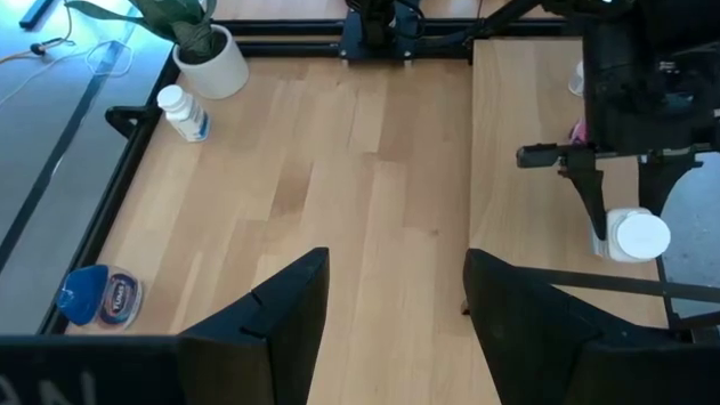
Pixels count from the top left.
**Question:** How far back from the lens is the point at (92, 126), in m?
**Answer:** 1.771 m

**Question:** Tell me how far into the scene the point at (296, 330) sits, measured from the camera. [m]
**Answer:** 0.074 m

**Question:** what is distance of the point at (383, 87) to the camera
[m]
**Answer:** 0.623 m

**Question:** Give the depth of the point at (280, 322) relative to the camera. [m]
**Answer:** 0.065 m

